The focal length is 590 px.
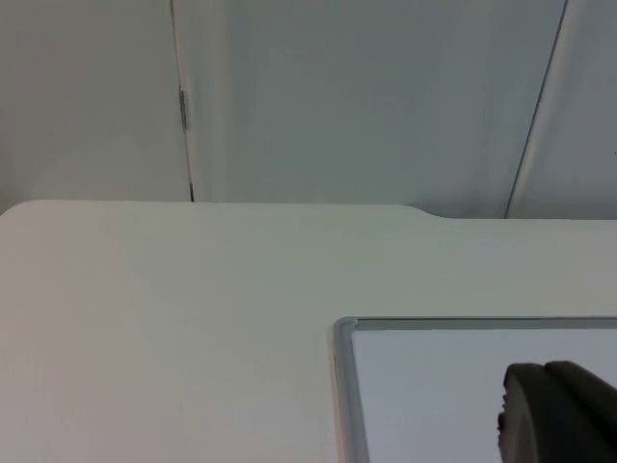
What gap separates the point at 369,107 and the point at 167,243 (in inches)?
10.86

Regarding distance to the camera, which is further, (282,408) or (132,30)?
(132,30)

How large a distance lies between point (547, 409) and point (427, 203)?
0.677 metres

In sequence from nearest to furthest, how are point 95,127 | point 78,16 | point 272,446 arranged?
point 272,446
point 78,16
point 95,127

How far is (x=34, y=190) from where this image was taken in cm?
73.3

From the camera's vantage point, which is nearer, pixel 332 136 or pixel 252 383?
pixel 252 383

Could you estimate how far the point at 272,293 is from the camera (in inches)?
23.55

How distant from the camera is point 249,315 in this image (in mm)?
569

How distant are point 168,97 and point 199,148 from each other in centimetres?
6.9

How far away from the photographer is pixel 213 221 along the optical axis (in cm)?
70.6

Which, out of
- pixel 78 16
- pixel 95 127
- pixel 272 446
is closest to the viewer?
pixel 272 446

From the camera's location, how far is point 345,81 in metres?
0.654

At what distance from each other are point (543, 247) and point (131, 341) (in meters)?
0.461

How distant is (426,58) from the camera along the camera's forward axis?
641mm

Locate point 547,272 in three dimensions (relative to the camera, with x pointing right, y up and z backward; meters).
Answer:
(0.254, -0.032, -0.645)

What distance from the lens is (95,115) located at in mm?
670

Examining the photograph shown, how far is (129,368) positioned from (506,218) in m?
0.512

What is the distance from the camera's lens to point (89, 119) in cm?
67.3

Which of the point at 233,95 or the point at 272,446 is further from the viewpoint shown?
the point at 233,95

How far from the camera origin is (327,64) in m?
0.640

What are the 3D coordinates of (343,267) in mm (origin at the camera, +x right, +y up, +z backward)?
(34, -27, -640)

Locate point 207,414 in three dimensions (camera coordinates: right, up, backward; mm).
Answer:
(-83, -136, -472)

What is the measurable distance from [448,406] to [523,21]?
0.402 m
